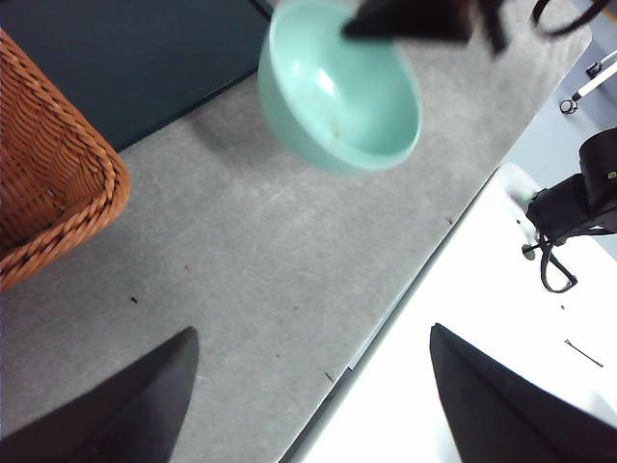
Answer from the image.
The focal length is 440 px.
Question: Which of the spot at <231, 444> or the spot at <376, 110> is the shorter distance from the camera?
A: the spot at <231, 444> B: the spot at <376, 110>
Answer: A

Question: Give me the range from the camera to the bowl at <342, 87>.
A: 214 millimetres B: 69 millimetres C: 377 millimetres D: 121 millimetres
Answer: C

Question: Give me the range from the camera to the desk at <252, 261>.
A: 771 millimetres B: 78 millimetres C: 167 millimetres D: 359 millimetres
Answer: D

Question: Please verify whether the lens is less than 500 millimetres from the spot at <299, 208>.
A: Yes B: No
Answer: A

